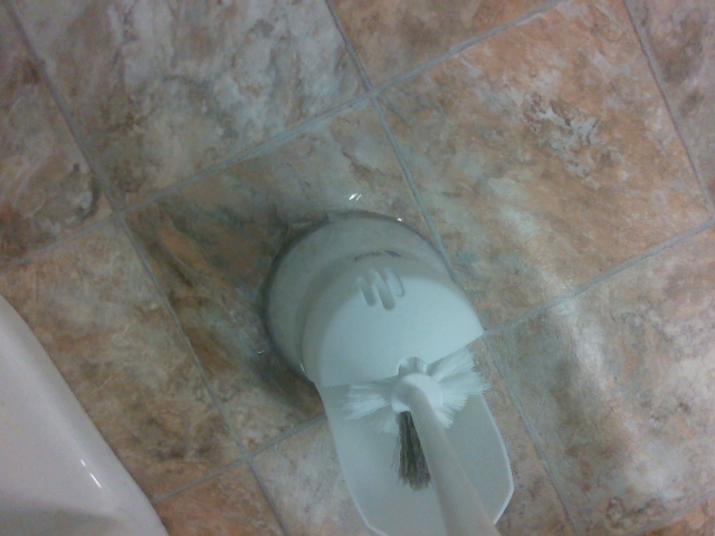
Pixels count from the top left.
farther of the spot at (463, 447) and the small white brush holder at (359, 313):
spot at (463, 447)
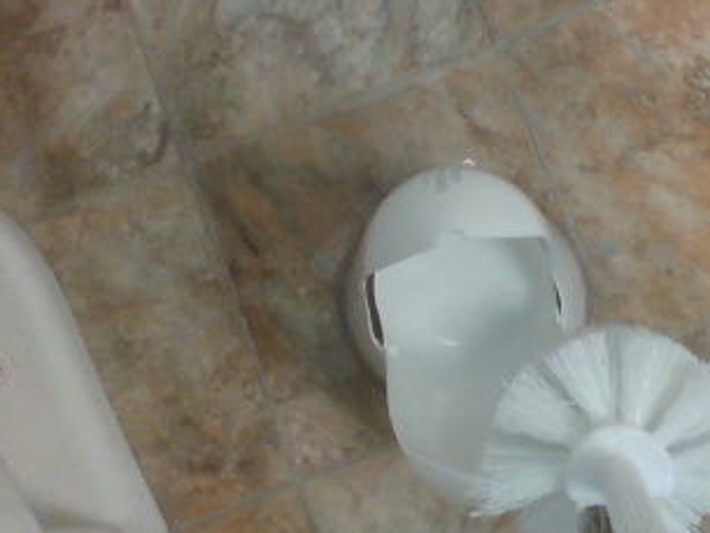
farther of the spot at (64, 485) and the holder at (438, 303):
spot at (64, 485)
